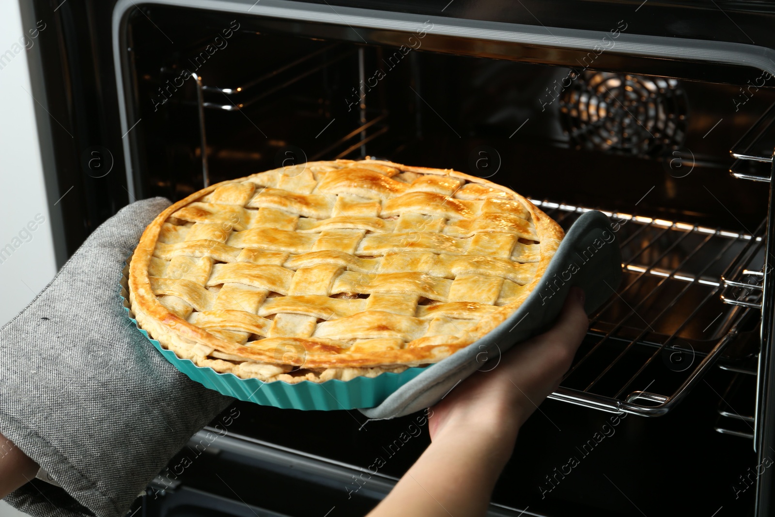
- Determine the length of the lattice pie crust at pixel [336, 268]. Answer in a sentence.
- I make the lattice pie crust at pixel [336, 268] about 27.8 centimeters.
- Which is the far one, the lattice pie crust at pixel [336, 268] or the wire oven rack at pixel [662, 313]? Answer in a sentence.
- My answer is the wire oven rack.
- Can you estimate how far the wire oven rack at pixel [662, 313] is from the lattice pie crust at pixel [336, 268]? Tell me briefly.
- About 29.5 centimeters apart.
